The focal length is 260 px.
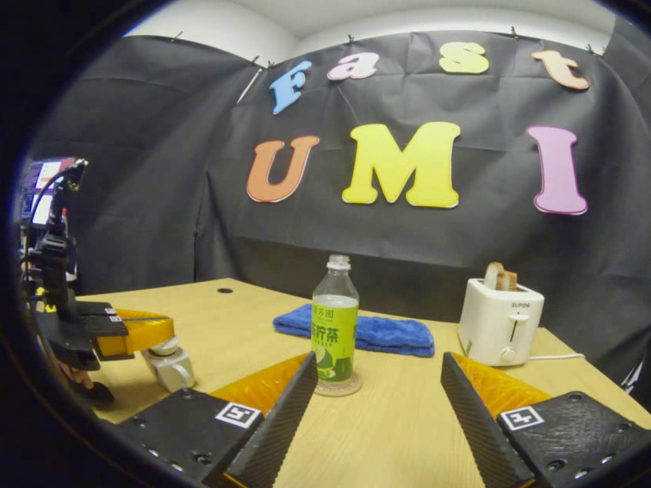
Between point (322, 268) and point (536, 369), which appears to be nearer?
point (536, 369)

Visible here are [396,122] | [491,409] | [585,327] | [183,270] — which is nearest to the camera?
[491,409]

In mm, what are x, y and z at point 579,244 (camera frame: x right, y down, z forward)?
(621, -4, 382)

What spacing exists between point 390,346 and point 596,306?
56.8 centimetres

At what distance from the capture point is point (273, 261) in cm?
91.0

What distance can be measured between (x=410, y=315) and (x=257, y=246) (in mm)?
624

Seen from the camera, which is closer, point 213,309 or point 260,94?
point 213,309

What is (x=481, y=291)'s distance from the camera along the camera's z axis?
0.390 metres

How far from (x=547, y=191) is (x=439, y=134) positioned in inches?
14.93

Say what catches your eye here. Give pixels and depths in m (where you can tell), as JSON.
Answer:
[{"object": "coaster", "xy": [337, 387], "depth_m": 0.311}, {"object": "water bottle", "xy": [334, 318]}, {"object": "bench", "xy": [397, 436], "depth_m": 0.201}, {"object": "teapot", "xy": [169, 366]}, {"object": "toaster", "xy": [502, 323], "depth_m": 0.320}]

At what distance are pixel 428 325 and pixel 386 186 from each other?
0.475 m

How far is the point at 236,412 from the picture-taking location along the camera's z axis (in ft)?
0.223

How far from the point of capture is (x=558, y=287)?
16.41 inches

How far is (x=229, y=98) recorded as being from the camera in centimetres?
122.4

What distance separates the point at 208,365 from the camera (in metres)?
0.347

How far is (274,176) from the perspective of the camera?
0.985 metres

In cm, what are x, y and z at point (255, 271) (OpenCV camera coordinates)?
(-28.2, 12.0, 96.5)

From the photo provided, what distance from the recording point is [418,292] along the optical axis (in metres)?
0.637
